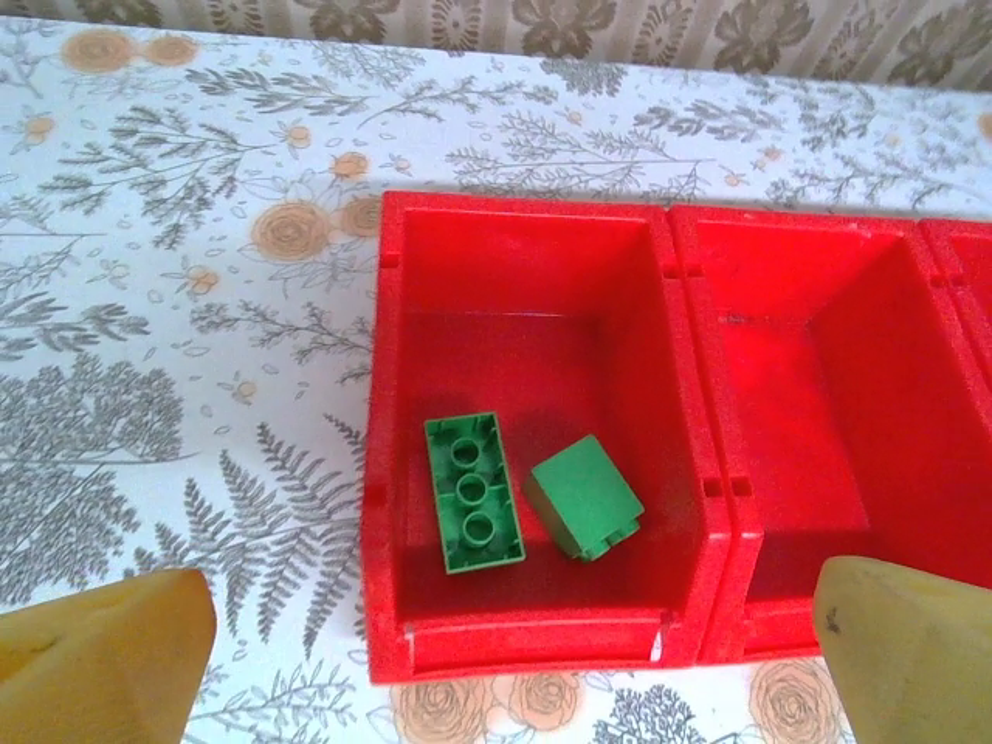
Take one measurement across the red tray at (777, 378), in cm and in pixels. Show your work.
Actual span ≈ 18.0 cm
Edges: (676, 210), (676, 665)
Span in the image = 665 - 210 = 455 px
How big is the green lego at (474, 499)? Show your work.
Actual span ≈ 6.3 cm
Edges: (460, 418), (486, 566)
Span in the image = √((486 - 460)² + (566 - 418)²) = 150 px
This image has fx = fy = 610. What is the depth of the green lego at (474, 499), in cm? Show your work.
Depth = focal length · actual span / span in the image = 610 · 6.3 / 150 = 25.6 cm
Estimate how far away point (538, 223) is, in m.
0.250
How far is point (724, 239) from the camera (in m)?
0.265
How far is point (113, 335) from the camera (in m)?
0.286
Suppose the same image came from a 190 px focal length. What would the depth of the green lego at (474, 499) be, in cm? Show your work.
Depth = focal length · actual span / span in the image = 190 · 6.3 / 150 = 8.0 cm
